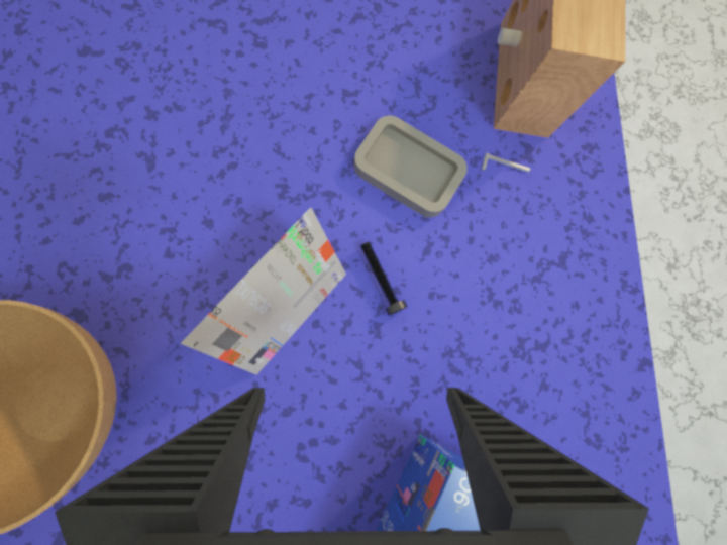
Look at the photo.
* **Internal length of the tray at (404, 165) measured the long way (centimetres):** 7.8
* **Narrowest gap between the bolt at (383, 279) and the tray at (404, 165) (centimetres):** 5.1
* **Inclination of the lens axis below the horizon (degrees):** 78
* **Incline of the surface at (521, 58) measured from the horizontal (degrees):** 90
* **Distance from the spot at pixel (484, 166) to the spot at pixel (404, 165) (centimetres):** 7.9
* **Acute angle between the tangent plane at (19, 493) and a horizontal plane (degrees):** 59
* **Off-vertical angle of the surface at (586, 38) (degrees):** 90
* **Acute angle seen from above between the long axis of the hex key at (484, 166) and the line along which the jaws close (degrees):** 17
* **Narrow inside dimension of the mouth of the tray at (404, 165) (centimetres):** 4.6
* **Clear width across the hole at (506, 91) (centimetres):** 2.5
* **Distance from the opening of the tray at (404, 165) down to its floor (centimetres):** 0.8
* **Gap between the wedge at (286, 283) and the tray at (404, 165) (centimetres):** 8.0
